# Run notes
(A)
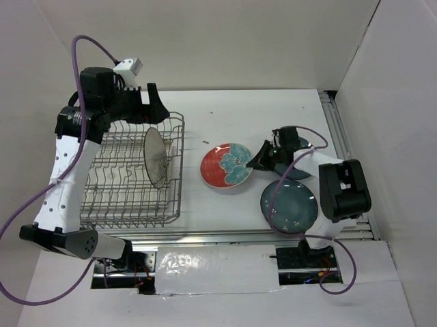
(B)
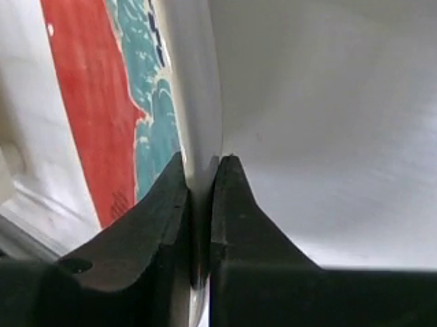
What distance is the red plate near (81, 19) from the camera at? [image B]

245 mm

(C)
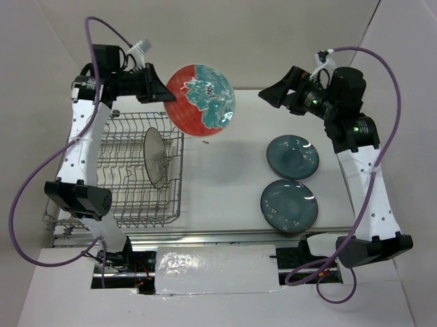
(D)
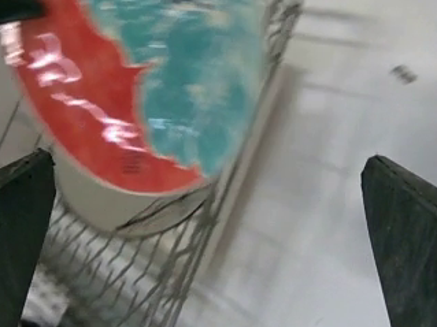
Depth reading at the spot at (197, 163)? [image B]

118 mm

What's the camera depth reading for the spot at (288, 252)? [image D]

618 mm

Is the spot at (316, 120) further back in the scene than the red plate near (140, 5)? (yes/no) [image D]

yes

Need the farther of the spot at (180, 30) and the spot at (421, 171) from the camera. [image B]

the spot at (421, 171)

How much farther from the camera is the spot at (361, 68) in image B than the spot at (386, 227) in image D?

56 mm

